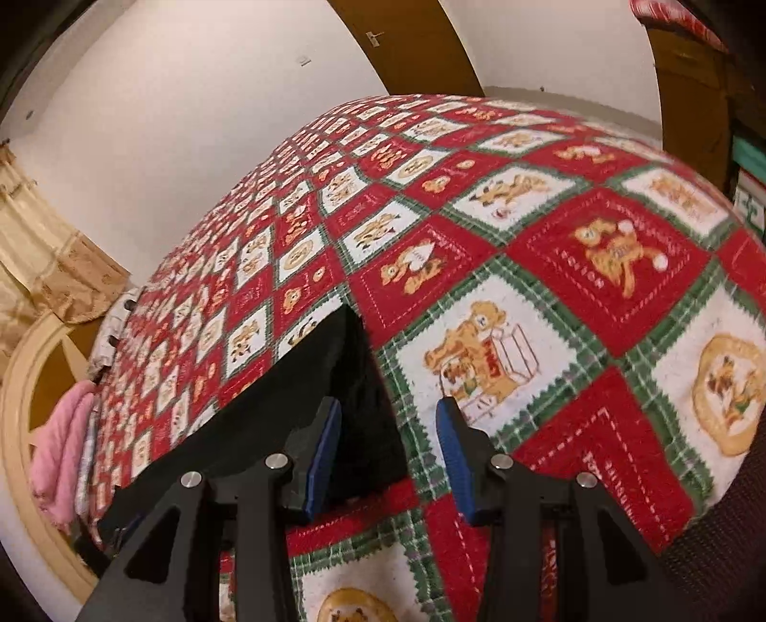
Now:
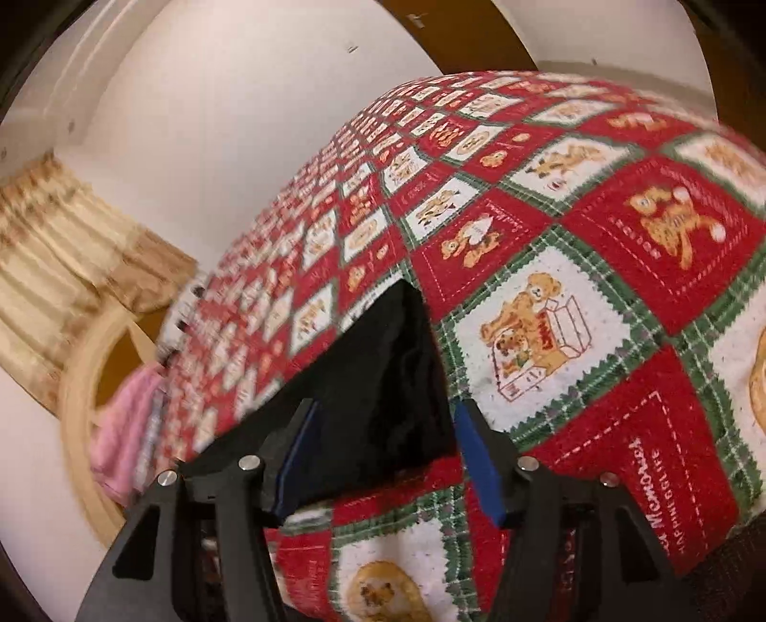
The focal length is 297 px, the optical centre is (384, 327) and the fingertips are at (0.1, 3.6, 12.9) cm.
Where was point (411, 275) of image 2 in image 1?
[349, 299]
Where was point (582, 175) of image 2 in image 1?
[527, 205]
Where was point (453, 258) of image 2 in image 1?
[393, 284]
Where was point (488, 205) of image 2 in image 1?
[429, 230]
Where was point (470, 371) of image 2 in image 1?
[417, 399]
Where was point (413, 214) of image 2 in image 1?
[352, 236]
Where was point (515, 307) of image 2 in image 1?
[460, 336]
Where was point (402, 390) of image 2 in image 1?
[352, 415]
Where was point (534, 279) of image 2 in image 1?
[478, 308]
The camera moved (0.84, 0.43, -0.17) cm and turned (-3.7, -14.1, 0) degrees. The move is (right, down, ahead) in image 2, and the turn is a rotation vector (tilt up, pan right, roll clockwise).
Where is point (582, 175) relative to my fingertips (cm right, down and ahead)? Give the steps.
Match in image 1: (527, 205)
Lens distortion: too large to triangulate
Estimated depth ≈ 13.1 cm
Right of the camera ≈ 11.9 cm
Down from the camera ≈ -9.2 cm
Offset = (right, down, depth) - fingertips = (11.9, -9.2, 13.1) - (0.1, 3.6, 12.9) = (11.8, -12.8, 0.2) cm
Between the fingers? no
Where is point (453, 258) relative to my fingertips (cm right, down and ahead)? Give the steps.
Match in image 1: (393, 284)
Lens distortion: too large to triangulate
Estimated depth ≈ 19.3 cm
Right of the camera ≈ 4.6 cm
Down from the camera ≈ -4.7 cm
Offset = (right, down, depth) - fingertips = (4.6, -4.7, 19.3) - (0.1, 3.6, 12.9) = (4.5, -8.3, 6.4) cm
Between the fingers? no
